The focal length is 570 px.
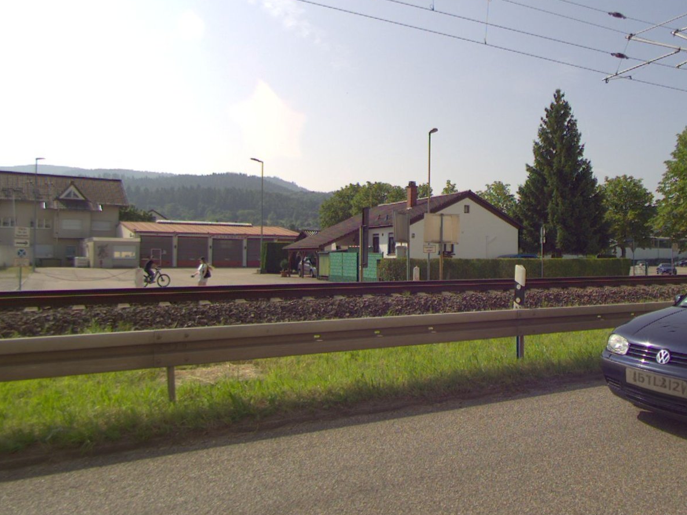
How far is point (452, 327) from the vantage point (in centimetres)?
632

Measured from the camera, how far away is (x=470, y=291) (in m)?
11.6

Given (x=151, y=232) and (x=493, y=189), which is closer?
(x=493, y=189)

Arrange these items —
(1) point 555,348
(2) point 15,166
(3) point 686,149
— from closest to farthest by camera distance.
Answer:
1. (1) point 555,348
2. (3) point 686,149
3. (2) point 15,166

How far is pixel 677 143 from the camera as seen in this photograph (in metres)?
44.0

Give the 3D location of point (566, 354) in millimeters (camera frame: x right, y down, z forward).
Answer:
(2677, 1124, 6621)

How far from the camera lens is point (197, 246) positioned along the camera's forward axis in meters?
72.7

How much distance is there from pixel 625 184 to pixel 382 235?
81.1 ft

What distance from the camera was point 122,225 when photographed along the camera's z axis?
7429 centimetres

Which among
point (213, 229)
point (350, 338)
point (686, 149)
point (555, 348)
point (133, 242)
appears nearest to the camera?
point (350, 338)

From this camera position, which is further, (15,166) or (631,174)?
(15,166)

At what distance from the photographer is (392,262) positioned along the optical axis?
30357 mm

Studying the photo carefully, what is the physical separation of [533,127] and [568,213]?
24.4 feet

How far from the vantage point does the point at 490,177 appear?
63163 millimetres

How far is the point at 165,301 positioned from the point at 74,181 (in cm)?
7579

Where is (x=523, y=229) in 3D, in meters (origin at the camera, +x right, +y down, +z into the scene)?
(13.32, -1.97, 40.92)

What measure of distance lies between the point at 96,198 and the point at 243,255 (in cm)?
2080

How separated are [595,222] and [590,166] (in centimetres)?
409

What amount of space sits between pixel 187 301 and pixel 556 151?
3724 centimetres

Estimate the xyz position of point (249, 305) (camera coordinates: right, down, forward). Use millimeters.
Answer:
(-1523, 763, 9659)

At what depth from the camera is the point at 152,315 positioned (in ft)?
29.5

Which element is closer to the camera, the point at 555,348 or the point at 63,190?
the point at 555,348

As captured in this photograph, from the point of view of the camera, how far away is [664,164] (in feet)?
137
